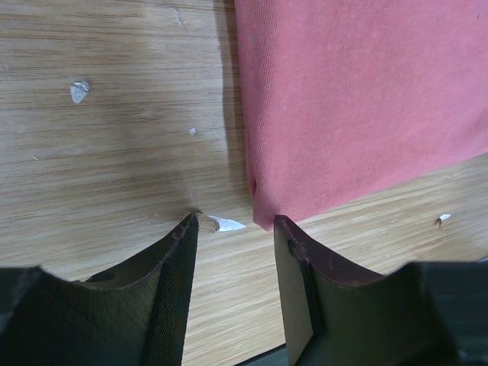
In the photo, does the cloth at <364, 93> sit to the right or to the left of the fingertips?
Right.
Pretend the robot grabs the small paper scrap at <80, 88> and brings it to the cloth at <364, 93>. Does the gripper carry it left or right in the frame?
Right.
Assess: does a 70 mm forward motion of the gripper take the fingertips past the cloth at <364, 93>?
Yes.
